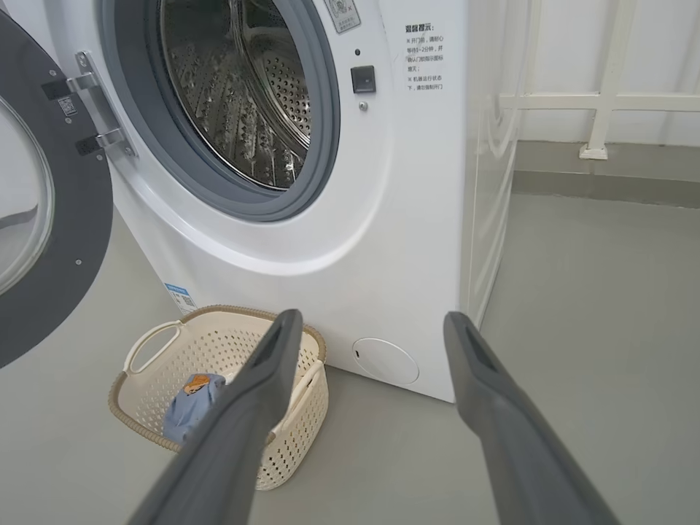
distant one of the spot at (x=240, y=255), the spot at (x=642, y=287) - The spot at (x=642, y=287).
distant one of the spot at (x=515, y=250), the spot at (x=340, y=494) - The spot at (x=515, y=250).
distant one of the spot at (x=395, y=79), the spot at (x=161, y=25) - The spot at (x=161, y=25).
distance from camera to the spot at (x=2, y=184) - 41.4 cm.
